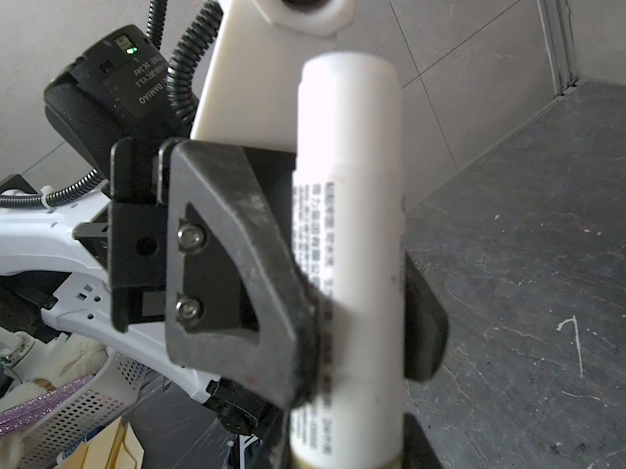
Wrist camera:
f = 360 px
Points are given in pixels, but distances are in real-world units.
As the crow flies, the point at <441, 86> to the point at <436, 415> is 56 cm.
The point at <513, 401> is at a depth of 38 cm.
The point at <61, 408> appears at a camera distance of 74 cm.
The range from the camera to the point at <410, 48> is 65 cm.
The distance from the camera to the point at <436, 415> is 42 cm.
